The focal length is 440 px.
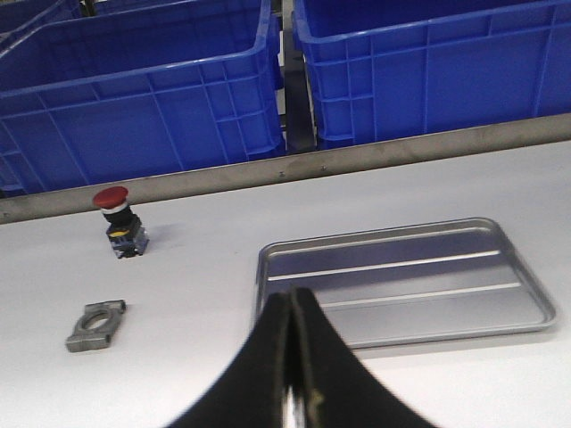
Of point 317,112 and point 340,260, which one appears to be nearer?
point 340,260

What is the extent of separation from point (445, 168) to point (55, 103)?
496mm

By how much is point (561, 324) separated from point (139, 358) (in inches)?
13.18

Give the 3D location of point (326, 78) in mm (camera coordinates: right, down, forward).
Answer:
(54, -153, 536)

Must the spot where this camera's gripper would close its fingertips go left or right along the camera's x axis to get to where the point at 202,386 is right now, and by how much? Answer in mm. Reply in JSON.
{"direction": "left", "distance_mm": 65}

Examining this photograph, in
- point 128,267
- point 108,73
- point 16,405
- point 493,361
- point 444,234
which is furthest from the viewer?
point 108,73

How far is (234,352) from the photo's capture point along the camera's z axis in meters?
0.363

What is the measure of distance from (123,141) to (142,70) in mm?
105

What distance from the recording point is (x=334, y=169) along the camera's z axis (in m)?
0.604

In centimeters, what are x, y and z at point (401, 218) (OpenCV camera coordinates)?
(13.1, 1.6, 48.3)

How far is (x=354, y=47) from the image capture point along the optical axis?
0.510 meters

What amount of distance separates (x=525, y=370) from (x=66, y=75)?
2.790ft

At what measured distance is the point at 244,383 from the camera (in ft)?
0.241

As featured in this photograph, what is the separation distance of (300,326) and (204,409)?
30mm

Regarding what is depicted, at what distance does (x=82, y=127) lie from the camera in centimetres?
57.4

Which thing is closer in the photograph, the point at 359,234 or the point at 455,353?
the point at 455,353

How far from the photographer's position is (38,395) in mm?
360

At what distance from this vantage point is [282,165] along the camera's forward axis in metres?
0.602

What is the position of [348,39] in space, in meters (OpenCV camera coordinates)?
(0.075, -0.188, 0.504)

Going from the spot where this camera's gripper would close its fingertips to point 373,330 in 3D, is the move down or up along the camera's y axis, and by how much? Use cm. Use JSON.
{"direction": "down", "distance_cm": 6.9}

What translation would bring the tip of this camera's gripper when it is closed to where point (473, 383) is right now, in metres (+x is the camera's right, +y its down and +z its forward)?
(0.127, 0.091, 0.186)

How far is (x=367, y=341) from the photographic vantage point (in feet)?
1.128

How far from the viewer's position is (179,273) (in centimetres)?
47.0

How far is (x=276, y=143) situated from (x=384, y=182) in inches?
6.17

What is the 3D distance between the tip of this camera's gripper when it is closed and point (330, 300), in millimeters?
282

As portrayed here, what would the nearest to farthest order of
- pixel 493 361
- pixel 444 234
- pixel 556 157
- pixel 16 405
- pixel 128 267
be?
pixel 493 361, pixel 16 405, pixel 444 234, pixel 128 267, pixel 556 157

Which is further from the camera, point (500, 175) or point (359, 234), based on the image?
point (500, 175)
